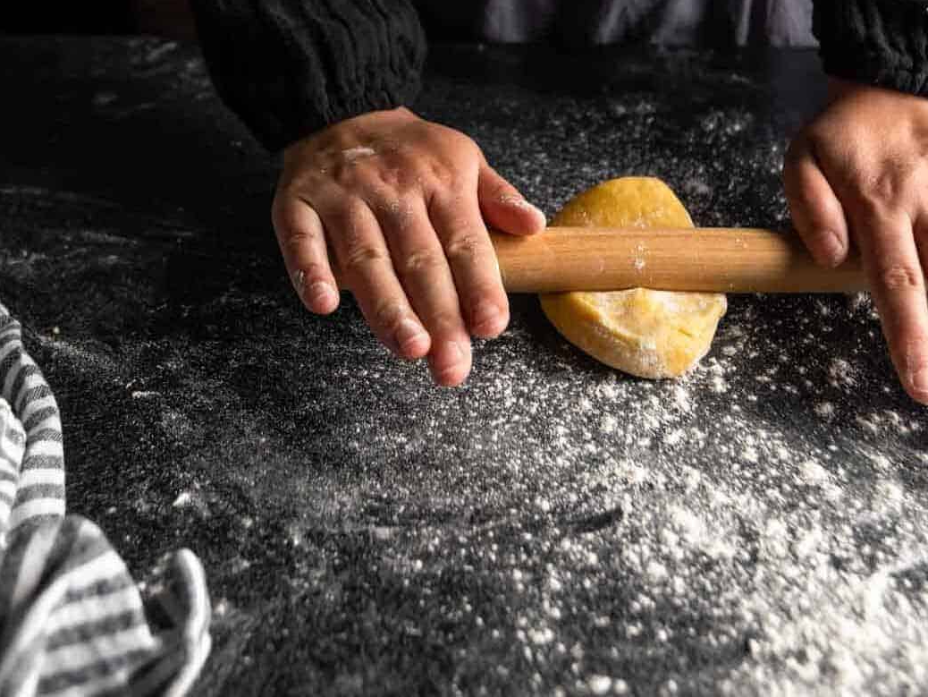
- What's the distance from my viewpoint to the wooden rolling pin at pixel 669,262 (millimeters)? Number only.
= 915
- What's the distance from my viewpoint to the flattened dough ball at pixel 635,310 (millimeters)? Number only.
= 899
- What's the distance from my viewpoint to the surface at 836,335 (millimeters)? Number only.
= 931
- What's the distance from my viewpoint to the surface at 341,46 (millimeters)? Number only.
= 952
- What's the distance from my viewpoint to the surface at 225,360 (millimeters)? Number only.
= 897
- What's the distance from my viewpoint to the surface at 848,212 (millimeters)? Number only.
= 922
